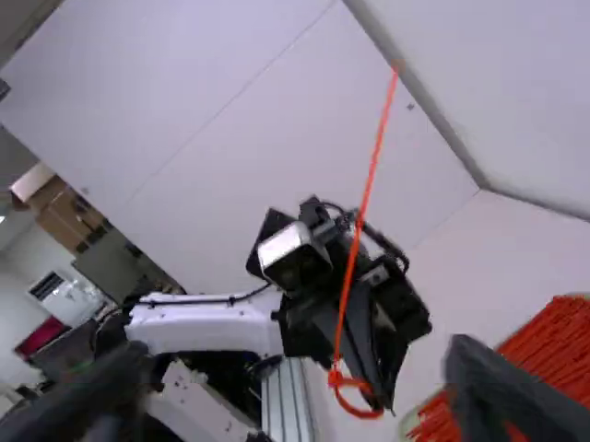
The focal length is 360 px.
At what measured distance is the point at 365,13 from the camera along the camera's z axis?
2.739ft

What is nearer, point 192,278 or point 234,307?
point 234,307

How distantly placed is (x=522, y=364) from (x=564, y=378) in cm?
5.9

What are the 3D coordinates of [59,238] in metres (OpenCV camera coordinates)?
(-1.763, 0.095, 2.668)

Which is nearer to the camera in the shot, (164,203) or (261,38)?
(261,38)

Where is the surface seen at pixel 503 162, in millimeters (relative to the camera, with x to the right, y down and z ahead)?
(472, -143, 815)

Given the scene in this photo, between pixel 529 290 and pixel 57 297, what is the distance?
5.71 metres

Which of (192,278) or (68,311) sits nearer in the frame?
(192,278)

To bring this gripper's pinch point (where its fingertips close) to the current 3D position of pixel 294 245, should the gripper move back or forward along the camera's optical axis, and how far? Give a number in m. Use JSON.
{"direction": "forward", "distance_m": 0.152}

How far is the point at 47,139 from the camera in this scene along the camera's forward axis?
829mm

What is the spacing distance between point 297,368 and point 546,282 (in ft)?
1.85

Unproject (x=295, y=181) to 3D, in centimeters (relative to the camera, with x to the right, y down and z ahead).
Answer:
(-0.2, -10.9, 91.1)

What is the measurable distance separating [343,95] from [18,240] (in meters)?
5.57

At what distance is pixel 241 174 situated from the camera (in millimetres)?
892

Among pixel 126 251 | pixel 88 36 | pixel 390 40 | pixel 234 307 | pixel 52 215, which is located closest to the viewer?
pixel 234 307

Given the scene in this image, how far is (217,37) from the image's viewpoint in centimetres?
80.6

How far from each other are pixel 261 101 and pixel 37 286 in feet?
17.72

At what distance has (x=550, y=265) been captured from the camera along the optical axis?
2.119 feet

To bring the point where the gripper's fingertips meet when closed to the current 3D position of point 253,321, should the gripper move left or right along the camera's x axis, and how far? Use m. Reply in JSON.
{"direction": "left", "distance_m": 0.046}

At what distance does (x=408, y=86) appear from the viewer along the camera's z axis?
2.898ft

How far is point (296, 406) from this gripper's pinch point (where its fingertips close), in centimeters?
77.4

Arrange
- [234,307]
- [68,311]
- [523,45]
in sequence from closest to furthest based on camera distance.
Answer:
1. [234,307]
2. [523,45]
3. [68,311]

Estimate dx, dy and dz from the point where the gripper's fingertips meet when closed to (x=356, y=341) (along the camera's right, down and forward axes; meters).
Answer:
(0.039, 0.043, 0.147)

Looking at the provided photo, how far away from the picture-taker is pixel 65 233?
103.87 inches

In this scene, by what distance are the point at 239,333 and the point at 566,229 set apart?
0.65m

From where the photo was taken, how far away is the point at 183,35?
2.617ft

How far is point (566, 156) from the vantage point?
622mm
